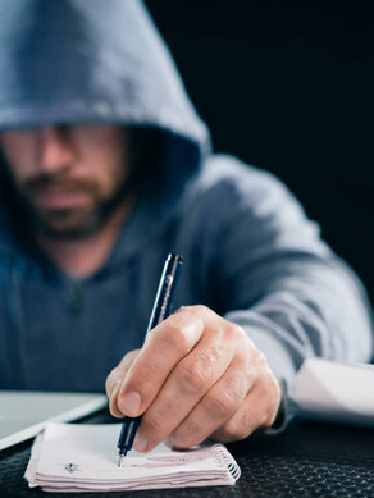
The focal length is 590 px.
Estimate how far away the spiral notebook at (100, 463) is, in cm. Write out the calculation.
Edge pixels: (26, 466), (239, 466)
True size ≈ 17.1 cm
Size in pixels = 239 - 26 = 213 px
Depth = focal length × true size / size in pixels = 590 × 17.1 / 213 = 47.4 cm
